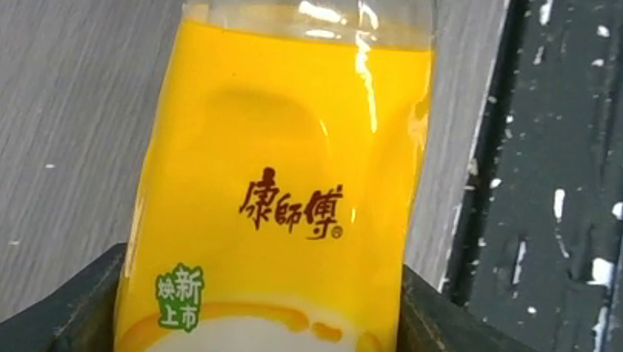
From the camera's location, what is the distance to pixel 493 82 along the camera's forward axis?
1.019ft

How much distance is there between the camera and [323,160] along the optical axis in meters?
0.090

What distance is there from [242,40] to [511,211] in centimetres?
23.1

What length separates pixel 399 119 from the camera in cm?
9.5

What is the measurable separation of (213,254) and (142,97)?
0.207m

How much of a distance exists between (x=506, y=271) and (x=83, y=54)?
205 mm

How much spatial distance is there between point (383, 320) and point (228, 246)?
0.088 ft

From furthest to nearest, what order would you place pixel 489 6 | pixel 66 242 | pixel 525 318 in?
pixel 489 6 → pixel 525 318 → pixel 66 242

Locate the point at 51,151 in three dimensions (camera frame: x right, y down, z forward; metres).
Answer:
(-0.110, -0.010, 0.272)

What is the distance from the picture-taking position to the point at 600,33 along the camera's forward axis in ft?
1.060

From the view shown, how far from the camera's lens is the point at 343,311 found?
0.094m

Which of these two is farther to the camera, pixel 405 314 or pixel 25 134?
pixel 25 134

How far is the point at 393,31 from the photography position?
9.5 centimetres

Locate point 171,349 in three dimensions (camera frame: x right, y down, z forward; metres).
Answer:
(-0.020, 0.025, 0.093)

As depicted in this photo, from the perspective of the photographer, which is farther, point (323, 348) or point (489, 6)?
point (489, 6)

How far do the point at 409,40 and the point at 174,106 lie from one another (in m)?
0.035

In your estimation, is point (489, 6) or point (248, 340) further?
point (489, 6)

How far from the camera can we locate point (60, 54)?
28.3 cm

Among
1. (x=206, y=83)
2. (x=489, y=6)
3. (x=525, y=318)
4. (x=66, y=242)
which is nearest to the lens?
(x=206, y=83)

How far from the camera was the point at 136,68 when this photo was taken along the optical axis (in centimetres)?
28.6

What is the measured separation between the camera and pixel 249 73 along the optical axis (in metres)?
0.088

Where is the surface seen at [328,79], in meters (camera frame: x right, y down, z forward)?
(0.002, -0.013, 0.089)

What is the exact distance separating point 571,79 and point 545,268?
0.293 ft
